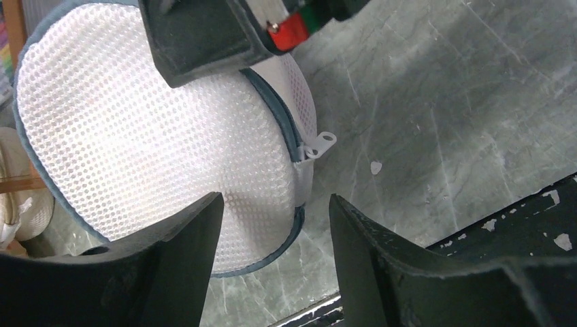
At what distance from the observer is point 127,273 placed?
0.063m

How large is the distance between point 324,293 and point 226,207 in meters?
0.152

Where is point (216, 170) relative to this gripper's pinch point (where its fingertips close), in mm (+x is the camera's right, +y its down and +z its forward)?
(-31, -15, 4)

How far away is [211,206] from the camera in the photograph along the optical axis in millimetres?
128

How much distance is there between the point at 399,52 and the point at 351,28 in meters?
0.042

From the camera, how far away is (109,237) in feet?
0.609

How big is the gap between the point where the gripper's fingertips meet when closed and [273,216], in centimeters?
1.1

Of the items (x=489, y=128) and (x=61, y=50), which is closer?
(x=61, y=50)

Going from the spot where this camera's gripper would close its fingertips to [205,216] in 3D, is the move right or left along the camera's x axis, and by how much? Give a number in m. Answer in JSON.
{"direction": "left", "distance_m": 0.027}

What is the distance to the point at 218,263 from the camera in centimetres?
17.4

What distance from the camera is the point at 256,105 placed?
0.131 m

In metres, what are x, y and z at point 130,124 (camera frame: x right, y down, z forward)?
(-0.083, -0.022, 0.155)

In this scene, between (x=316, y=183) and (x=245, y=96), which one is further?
(x=316, y=183)

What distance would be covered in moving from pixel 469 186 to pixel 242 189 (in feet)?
0.542

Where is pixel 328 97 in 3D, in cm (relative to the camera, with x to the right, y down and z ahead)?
(3.4, -5.5, 24.1)

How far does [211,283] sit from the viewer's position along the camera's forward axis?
307 millimetres

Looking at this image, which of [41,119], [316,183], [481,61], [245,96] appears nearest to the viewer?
[245,96]

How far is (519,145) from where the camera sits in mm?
197

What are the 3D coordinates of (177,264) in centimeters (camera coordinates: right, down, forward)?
(-3.4, 3.1, 9.1)

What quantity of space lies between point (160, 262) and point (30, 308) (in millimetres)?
36

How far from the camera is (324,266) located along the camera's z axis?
0.850 feet

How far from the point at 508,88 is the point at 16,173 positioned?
51.2 centimetres

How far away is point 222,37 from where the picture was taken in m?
0.084

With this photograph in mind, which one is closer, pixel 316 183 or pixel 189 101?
pixel 189 101

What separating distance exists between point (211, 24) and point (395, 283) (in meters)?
0.082

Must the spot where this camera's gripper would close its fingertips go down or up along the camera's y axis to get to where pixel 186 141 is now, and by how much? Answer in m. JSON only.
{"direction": "up", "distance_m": 0.030}

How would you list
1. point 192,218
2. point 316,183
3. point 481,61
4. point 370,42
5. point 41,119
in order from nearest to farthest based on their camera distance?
point 192,218
point 41,119
point 481,61
point 370,42
point 316,183
